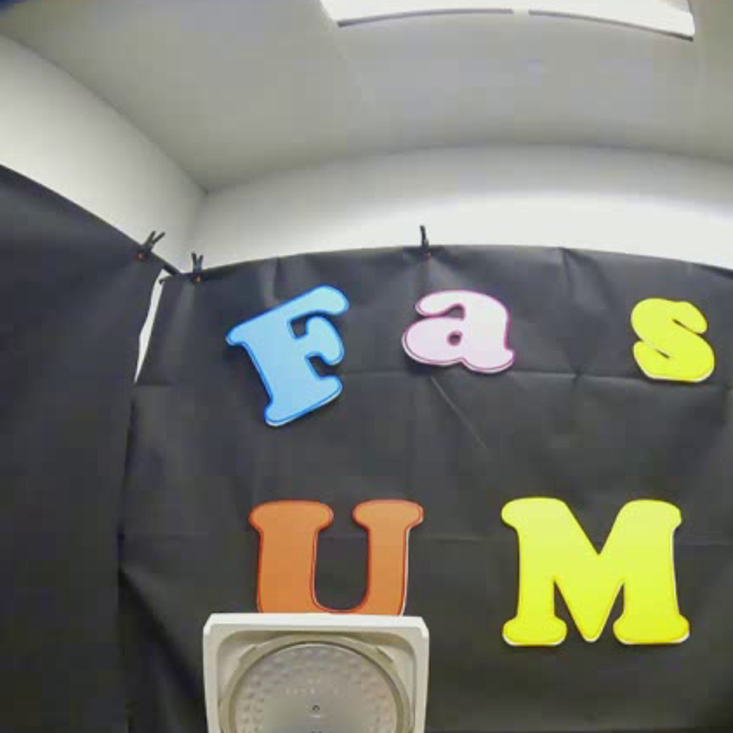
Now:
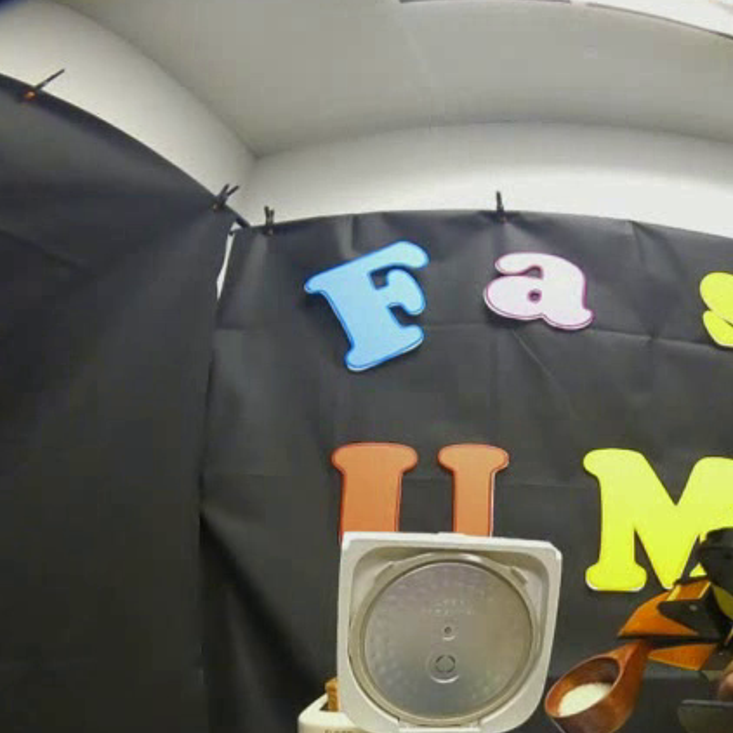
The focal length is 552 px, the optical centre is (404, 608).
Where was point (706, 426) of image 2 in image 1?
[633, 467]
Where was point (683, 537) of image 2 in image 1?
[606, 586]
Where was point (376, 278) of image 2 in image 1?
[295, 327]
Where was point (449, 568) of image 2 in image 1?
[312, 649]
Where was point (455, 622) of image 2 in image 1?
[323, 701]
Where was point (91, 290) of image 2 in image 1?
[12, 356]
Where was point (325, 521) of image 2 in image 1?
[242, 582]
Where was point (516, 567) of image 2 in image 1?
[383, 646]
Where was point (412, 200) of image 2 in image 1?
[341, 238]
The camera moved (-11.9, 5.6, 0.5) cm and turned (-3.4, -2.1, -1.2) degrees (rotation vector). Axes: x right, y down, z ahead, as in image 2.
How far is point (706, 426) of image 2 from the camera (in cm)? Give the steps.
Same point in image 1: (633, 467)
Lens distortion: too large to triangulate
Depth ≈ 94.8 cm
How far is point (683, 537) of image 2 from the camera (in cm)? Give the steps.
Same point in image 1: (606, 586)
Lens distortion: too large to triangulate
Depth ≈ 95.3 cm
